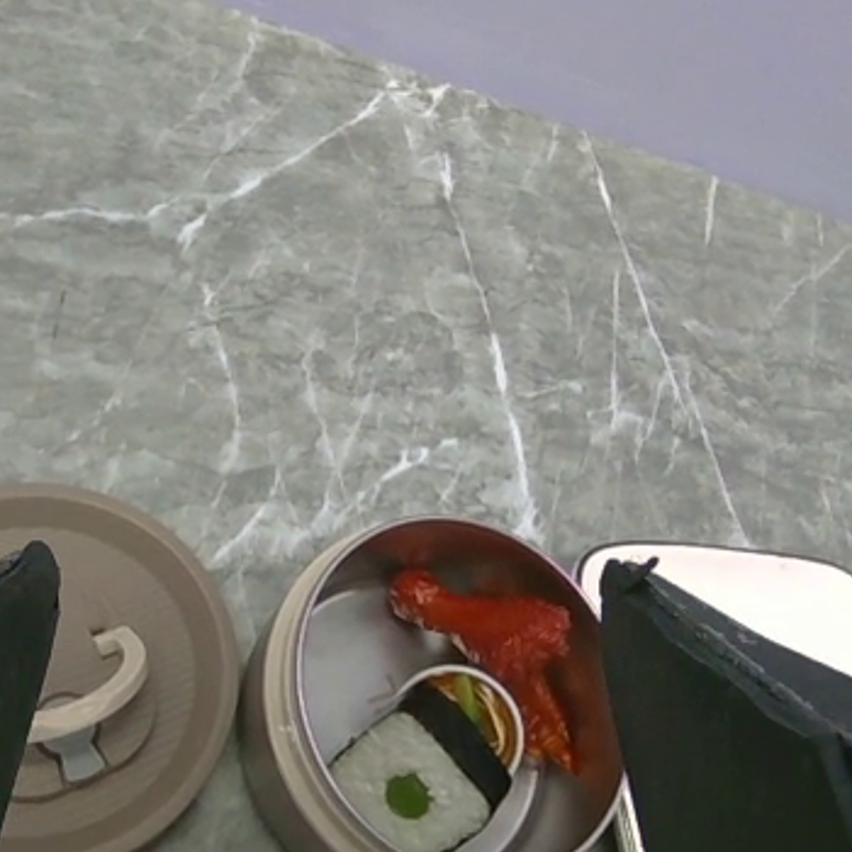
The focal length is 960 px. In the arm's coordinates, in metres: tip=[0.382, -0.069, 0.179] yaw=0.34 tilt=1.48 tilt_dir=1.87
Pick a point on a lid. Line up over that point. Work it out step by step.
Lid: at (135, 719)
Where the gripper would land: (137, 801)
Error right in the image: about -0.005 m
Error up in the image: about 0.023 m
Image right, in the arm's axes = (cos(yaw), sin(yaw)) = (cos(0.34), sin(0.34)) = (0.943, 0.333)
Image up, in the arm's axes = (-sin(yaw), cos(yaw)) = (-0.333, 0.943)
Move = error right * image right + error up * image up = -0.005 * (0.943, 0.333) + 0.023 * (-0.333, 0.943) = (-0.012, 0.020) m
New position = tip + move = (0.382, -0.069) + (-0.012, 0.020) = (0.370, -0.049) m
Length of the move = sqrt((-0.012)^2 + 0.020^2) = 0.023 m
Lined up to begin with (within 0.02 m)? 0.023 >= 0.02, so no
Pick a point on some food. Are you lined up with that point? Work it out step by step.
Food: at (422, 775)
Where the gripper would land: (137, 801)
Error right in the image: about 0.073 m
Error up in the image: about 0.009 m
Image right, in the arm's axes = (cos(yaw), sin(yaw)) = (cos(0.34), sin(0.34)) = (0.943, 0.333)
Image up, in the arm's axes = (-sin(yaw), cos(yaw)) = (-0.333, 0.943)
Move = error right * image right + error up * image up = 0.073 * (0.943, 0.333) + 0.009 * (-0.333, 0.943) = (0.066, 0.033) m
New position = tip + move = (0.382, -0.069) + (0.066, 0.033) = (0.448, -0.036) m
Length of the move = sqrt(0.066^2 + 0.033^2) = 0.074 m
Lined up (within 0.02 m)? 0.074 >= 0.02, so no
